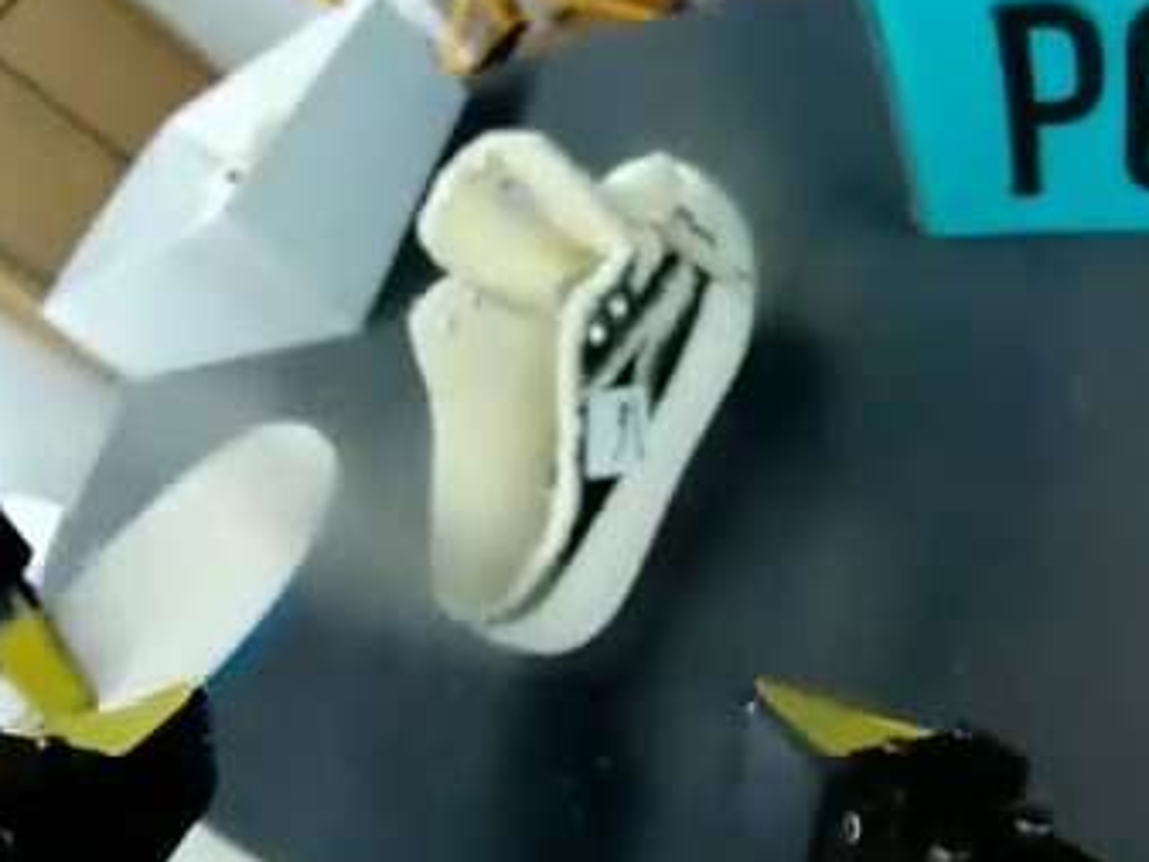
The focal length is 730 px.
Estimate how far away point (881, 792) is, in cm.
6.1
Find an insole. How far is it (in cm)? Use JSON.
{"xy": [189, 540], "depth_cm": 26.2}
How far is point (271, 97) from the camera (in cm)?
69.6
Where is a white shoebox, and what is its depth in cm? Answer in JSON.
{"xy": [294, 182], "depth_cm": 47.8}
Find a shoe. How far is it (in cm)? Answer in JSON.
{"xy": [567, 373], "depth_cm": 26.3}
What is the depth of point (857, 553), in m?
0.254
